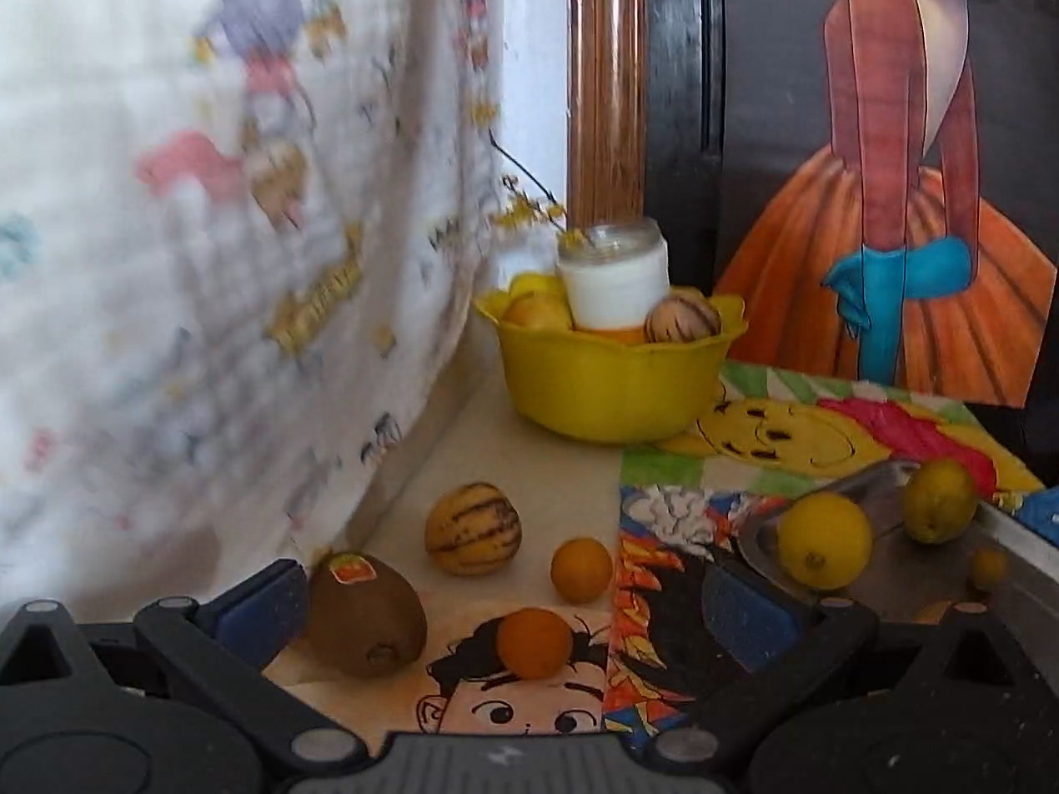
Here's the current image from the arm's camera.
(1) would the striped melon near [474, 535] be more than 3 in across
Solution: Nope
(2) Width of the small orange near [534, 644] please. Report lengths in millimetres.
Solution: 34 mm
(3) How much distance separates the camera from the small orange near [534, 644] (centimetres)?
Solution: 25.8 cm
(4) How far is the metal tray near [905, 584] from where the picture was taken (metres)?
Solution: 0.303 m
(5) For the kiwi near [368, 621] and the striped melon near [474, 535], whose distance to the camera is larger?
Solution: The striped melon
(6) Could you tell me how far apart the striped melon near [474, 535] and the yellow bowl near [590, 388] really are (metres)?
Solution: 0.159 m
